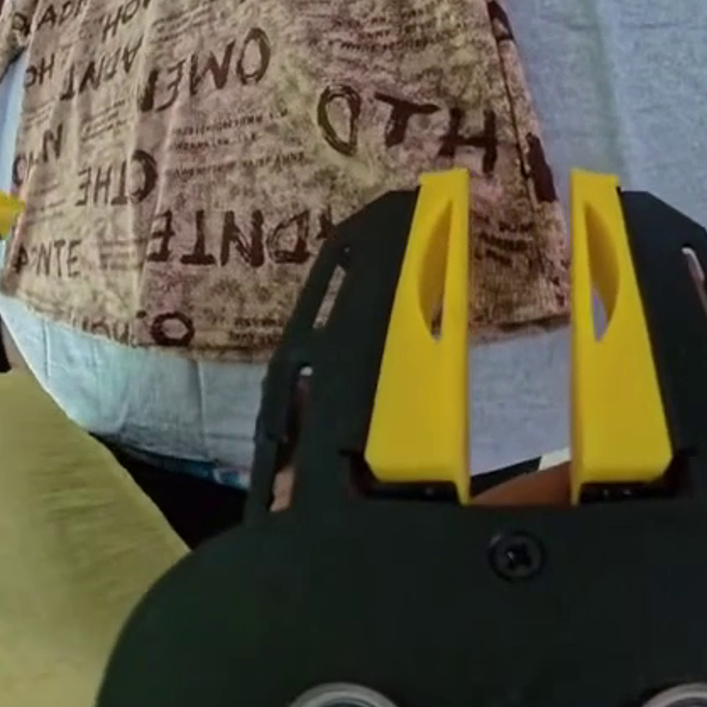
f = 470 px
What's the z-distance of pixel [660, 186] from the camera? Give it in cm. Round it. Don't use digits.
Fifteen centimetres.
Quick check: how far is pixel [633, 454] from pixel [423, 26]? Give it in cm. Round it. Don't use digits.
Twenty-two centimetres.
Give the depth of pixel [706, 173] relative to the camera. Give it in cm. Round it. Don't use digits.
Fourteen centimetres.
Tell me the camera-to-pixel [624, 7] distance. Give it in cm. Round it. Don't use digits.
Fourteen centimetres.
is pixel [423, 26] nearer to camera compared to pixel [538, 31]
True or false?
False.
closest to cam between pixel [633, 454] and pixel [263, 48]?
Pixel [633, 454].
